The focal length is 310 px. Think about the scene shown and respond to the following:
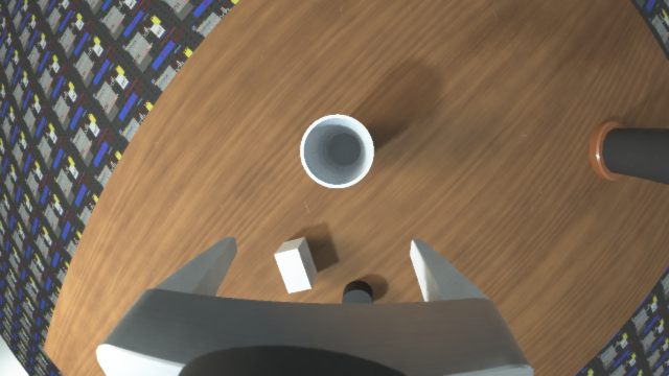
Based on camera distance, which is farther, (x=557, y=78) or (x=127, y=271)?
(x=127, y=271)

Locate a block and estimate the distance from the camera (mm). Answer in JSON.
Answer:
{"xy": [296, 265], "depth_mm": 364}

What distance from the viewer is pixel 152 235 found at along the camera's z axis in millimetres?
434

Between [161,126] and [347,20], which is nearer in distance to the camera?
[347,20]

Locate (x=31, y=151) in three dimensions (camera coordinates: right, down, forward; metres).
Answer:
(-2.131, -0.254, 1.449)

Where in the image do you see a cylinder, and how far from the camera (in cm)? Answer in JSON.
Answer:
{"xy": [358, 292], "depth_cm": 38.2}

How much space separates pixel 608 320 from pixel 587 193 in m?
0.27

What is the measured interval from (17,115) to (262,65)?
2562 mm

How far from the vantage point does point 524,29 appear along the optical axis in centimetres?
33.9

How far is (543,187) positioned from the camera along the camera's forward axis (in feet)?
1.21

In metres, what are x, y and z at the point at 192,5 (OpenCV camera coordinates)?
(-0.685, -0.882, 1.222)

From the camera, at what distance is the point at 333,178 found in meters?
0.31

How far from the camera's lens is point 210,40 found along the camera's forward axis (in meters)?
0.38

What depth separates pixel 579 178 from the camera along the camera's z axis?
0.36 meters

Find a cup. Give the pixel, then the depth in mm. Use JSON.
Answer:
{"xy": [337, 150], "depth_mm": 385}

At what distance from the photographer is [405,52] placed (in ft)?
1.19

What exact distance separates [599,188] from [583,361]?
34.4 centimetres

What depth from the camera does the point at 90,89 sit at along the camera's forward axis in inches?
52.53

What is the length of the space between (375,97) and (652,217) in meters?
0.55
